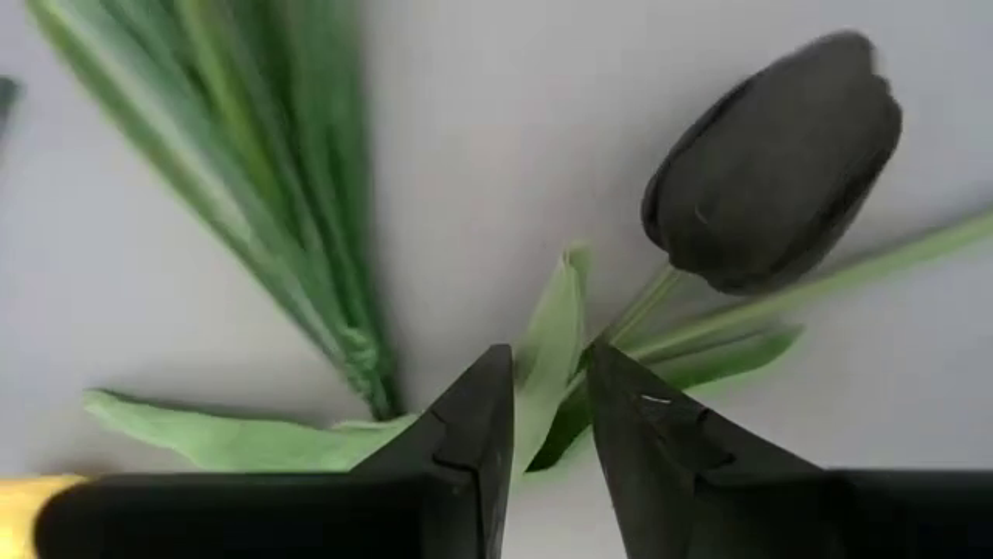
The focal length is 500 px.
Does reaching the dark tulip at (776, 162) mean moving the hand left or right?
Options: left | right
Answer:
right
